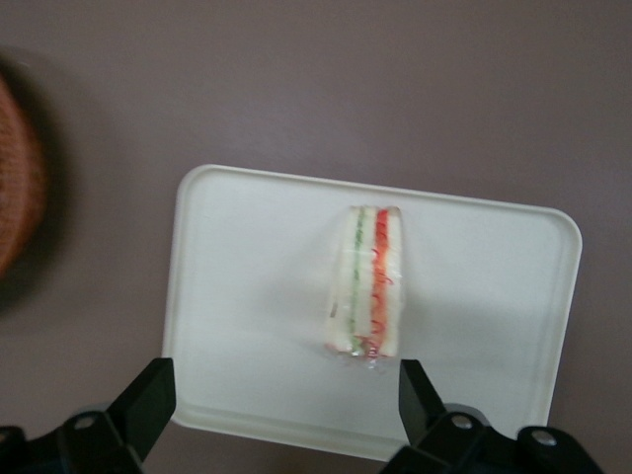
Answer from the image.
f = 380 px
point [220, 84] camera range (millimeters): 370
point [401, 332] distance from viewpoint (millimeters): 372
point [17, 203] compared to point [28, 391], nearer: point [17, 203]
point [220, 84] to point [285, 138] dist (millimeters): 83
point [72, 78] camera distance (millimeters): 379
dist point [17, 203] to point [274, 347] (millimeters): 263
depth reading for point [285, 138] (millimeters): 369
